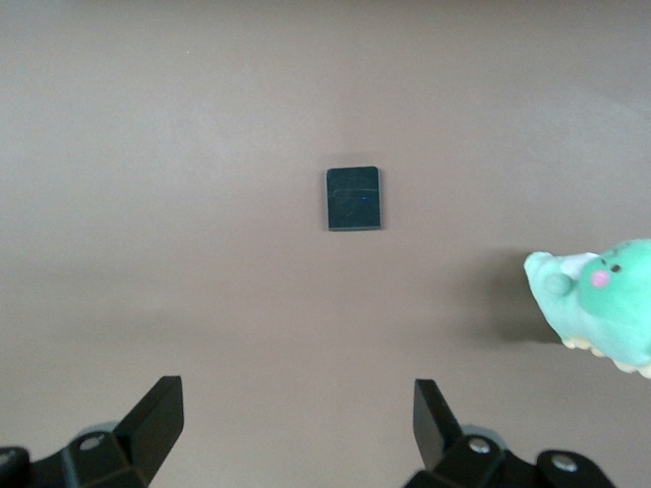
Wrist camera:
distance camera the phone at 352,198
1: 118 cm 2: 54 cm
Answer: 2
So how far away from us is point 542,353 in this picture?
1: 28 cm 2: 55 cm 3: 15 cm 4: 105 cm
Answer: 2
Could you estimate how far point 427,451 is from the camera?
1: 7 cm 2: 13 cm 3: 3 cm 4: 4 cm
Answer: 2
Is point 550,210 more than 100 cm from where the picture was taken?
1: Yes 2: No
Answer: 2
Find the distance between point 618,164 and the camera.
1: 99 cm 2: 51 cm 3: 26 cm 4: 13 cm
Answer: 2
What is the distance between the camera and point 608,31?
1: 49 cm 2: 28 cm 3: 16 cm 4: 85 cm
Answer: 1
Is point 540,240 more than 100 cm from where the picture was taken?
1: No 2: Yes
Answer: 1
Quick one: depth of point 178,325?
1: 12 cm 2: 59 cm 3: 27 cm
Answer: 2
